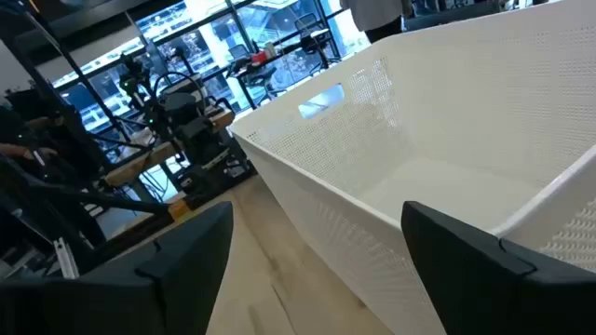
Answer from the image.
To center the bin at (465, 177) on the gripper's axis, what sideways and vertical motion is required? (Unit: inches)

9.4 to the right, then 4.5 down

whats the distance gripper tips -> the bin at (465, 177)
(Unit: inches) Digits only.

16.2

